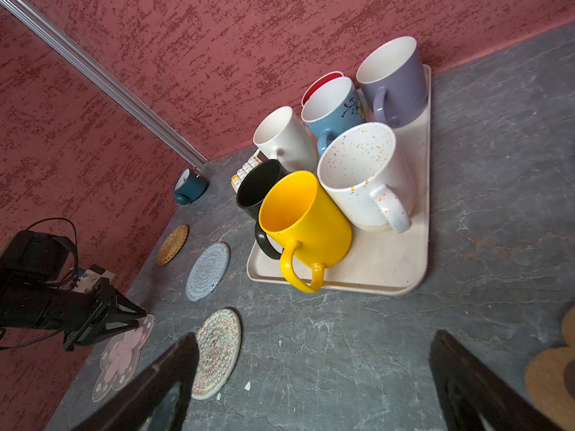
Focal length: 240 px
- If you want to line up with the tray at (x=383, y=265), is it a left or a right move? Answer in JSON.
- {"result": "right"}
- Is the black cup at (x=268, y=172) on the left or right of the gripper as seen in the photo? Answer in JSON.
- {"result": "left"}
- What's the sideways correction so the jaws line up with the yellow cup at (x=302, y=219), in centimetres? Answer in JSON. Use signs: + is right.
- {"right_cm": -0.6}
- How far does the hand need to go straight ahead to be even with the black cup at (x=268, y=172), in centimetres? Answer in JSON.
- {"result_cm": 29.0}
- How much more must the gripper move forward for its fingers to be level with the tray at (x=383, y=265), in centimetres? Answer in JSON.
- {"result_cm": 15.6}
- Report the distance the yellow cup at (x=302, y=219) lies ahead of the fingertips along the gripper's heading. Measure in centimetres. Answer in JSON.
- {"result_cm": 15.1}
